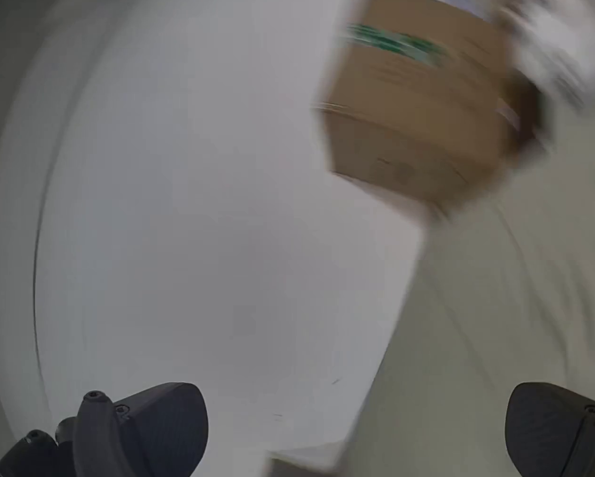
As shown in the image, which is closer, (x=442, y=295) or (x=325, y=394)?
(x=442, y=295)

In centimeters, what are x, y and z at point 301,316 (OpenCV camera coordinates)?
(1.2, 35.6, 120.9)

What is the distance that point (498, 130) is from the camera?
522 millimetres

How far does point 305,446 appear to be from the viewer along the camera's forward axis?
117.5 centimetres

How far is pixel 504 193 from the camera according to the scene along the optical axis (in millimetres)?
577

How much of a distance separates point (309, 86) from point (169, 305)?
1334 millimetres

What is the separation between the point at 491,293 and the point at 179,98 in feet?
5.677

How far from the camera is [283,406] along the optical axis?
1208 mm

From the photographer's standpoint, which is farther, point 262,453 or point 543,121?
point 262,453

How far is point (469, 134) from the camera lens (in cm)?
54.0

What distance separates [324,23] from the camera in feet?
3.956

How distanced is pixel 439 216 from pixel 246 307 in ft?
3.312

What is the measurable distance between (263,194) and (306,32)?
3.099 feet

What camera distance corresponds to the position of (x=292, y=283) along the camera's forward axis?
122.2 cm

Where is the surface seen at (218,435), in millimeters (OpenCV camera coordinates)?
(-530, 1121, 1278)

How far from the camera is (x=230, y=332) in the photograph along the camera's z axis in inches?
50.16

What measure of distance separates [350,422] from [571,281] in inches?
49.08

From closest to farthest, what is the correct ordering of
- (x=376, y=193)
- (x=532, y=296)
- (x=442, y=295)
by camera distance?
(x=532, y=296)
(x=442, y=295)
(x=376, y=193)

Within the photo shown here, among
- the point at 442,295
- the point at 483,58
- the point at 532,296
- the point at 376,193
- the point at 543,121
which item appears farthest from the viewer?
the point at 376,193

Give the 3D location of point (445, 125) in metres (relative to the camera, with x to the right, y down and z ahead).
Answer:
(0.348, -0.287, 0.553)

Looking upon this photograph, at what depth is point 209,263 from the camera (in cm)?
130.5

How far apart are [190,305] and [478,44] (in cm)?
160.1

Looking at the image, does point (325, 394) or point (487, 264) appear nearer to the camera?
point (487, 264)
